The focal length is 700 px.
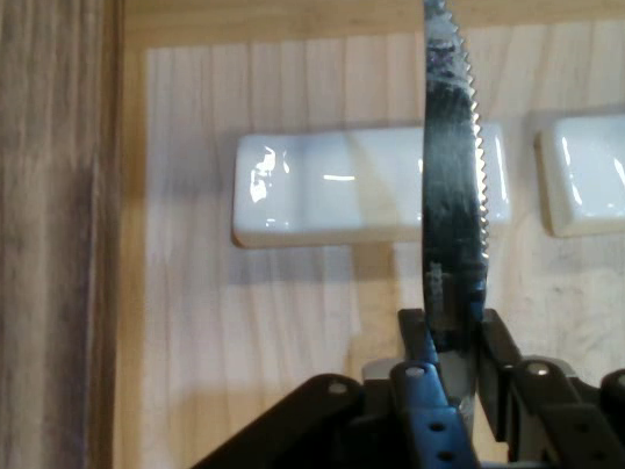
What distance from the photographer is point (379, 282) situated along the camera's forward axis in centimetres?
27.7

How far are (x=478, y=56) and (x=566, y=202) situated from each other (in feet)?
0.24

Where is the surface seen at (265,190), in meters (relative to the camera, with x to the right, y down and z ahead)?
(-0.018, -0.017, 0.267)

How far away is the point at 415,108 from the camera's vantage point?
29.1 cm

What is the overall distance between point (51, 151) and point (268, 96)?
129 mm

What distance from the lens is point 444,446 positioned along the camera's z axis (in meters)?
0.11

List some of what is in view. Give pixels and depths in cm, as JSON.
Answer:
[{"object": "serrated knife", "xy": [453, 182], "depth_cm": 16.1}]

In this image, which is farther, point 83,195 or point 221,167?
point 221,167

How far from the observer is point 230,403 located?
0.27 metres

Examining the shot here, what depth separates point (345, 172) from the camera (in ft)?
0.88

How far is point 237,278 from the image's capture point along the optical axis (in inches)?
11.15

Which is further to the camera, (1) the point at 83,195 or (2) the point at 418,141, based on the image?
(2) the point at 418,141

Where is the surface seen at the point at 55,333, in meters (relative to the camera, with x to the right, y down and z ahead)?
(-0.063, 0.024, 0.175)

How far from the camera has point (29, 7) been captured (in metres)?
0.19

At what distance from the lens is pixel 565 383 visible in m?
0.13

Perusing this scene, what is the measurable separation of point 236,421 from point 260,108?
128 mm

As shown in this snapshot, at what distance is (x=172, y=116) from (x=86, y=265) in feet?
0.44
